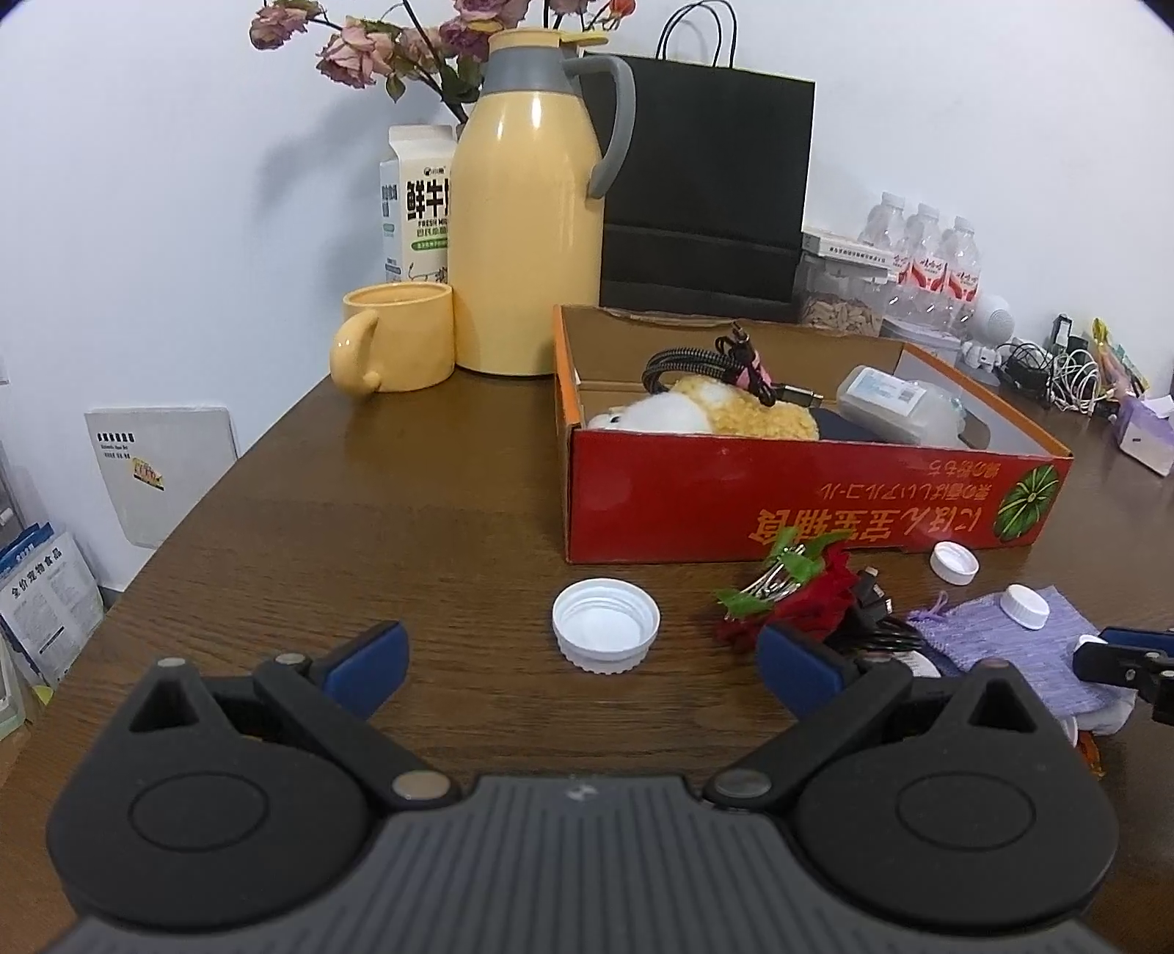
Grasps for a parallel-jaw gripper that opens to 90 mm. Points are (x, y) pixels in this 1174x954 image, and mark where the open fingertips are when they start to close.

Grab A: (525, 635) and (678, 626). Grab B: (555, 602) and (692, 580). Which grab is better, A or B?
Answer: A

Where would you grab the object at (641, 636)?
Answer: [[525, 628], [679, 644]]

